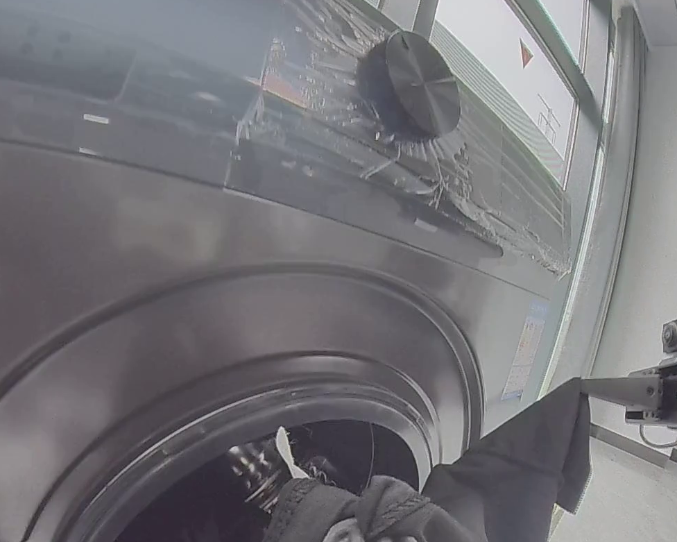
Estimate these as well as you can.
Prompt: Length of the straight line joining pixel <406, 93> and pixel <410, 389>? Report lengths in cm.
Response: 19.0 cm.

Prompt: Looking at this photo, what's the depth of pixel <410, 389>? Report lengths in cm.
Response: 24.6 cm.

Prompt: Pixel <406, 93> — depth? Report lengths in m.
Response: 0.171 m.

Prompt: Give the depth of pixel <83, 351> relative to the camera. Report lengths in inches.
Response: 4.6 in.

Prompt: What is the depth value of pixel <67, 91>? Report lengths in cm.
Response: 10.0 cm.

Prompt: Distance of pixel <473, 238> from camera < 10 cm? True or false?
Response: False.

